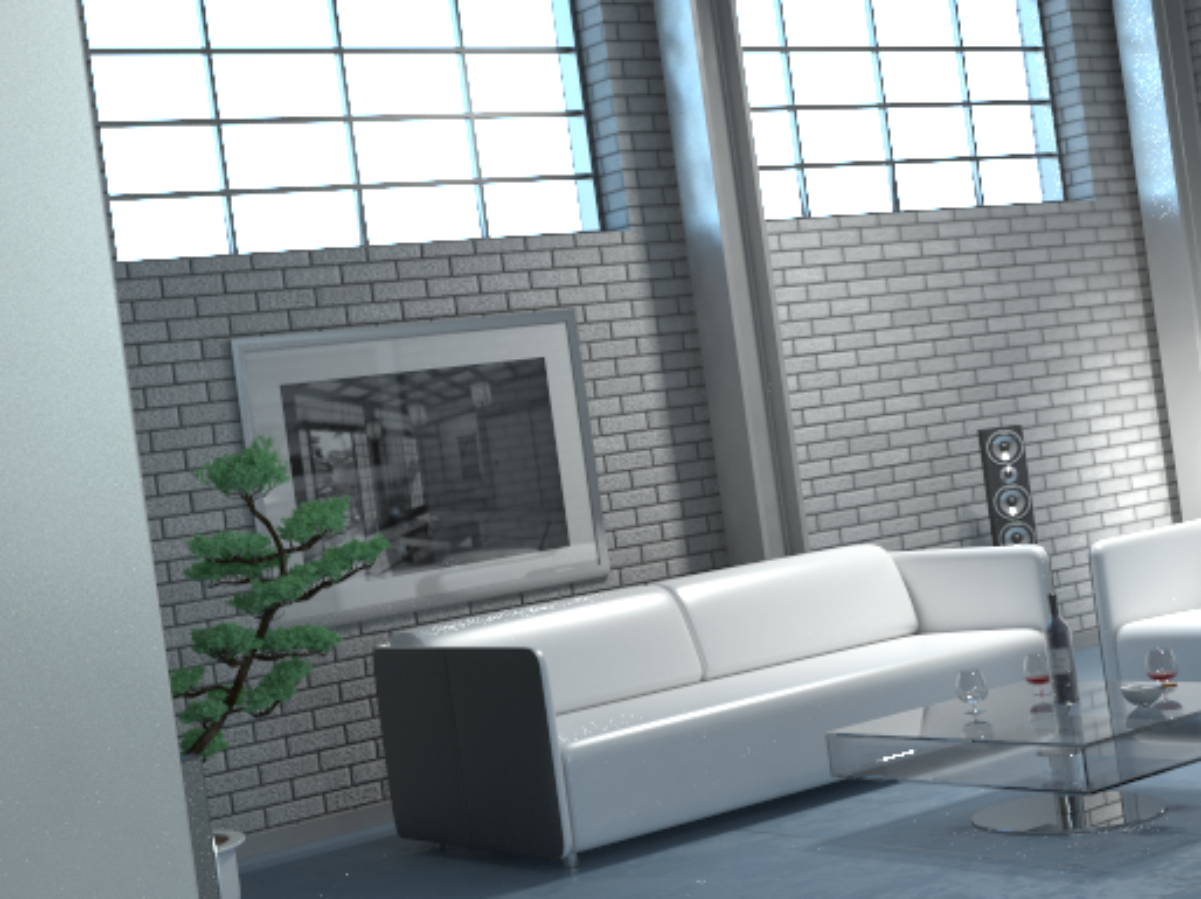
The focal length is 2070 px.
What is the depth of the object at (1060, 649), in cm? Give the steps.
Edges: (1053, 594), (1067, 704)
True size ≈ 31.5 cm
Size in the image = √((1067 - 1053)² + (704 - 594)²) = 111 px
Depth = focal length · true size / size in the image = 2070 · 31.5 / 111 = 587.4 cm
